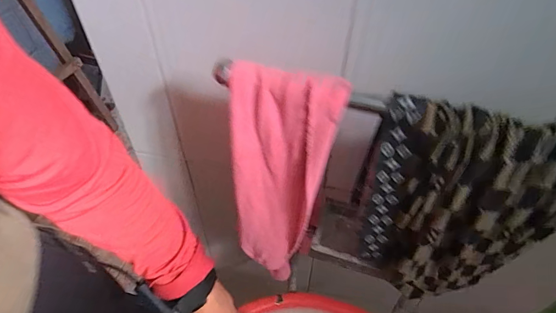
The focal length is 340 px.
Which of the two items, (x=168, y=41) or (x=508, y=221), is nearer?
(x=508, y=221)

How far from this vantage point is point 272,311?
22.68 inches

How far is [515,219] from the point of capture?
31.7 centimetres

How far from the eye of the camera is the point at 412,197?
1.102ft

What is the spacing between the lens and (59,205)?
30.0 cm

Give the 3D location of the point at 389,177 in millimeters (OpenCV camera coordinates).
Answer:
(108, 20, 333)

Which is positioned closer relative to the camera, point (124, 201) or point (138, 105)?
point (124, 201)

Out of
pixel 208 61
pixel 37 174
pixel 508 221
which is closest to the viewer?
pixel 37 174

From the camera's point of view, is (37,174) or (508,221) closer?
(37,174)

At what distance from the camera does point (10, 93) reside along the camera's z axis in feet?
0.746

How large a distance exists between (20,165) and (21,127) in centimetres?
3.0

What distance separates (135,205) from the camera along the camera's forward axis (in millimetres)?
333

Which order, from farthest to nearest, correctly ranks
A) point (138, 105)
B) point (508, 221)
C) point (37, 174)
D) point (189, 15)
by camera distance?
point (138, 105) > point (189, 15) > point (508, 221) > point (37, 174)

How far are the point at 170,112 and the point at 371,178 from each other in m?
0.347

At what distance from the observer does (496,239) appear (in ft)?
1.132

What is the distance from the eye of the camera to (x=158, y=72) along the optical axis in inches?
19.85

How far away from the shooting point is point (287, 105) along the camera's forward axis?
32.3cm

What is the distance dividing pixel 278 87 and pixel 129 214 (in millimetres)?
189

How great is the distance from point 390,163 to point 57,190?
0.294m

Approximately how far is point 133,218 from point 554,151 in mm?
371

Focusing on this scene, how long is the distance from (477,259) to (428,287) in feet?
0.230

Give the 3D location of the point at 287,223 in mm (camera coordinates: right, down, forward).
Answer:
(12, 88, 453)

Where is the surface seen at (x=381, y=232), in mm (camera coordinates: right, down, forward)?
(116, 85, 383)
